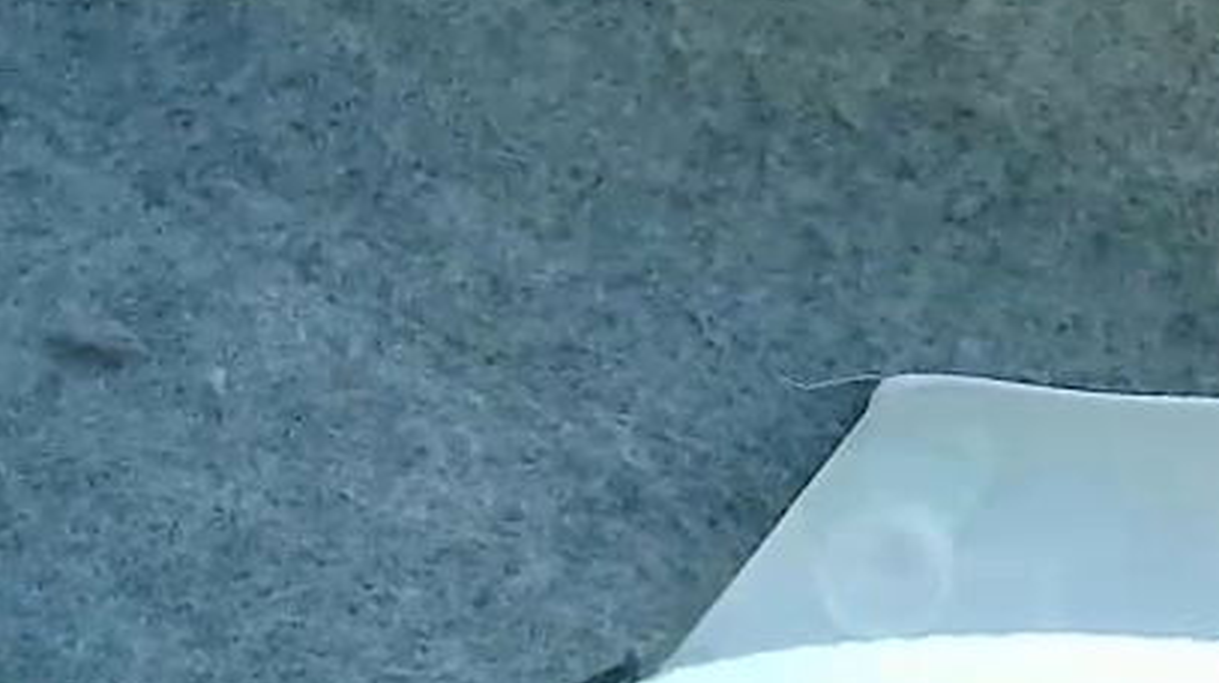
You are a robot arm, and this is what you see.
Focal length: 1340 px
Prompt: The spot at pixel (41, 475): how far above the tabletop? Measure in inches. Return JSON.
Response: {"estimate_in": 0.0}

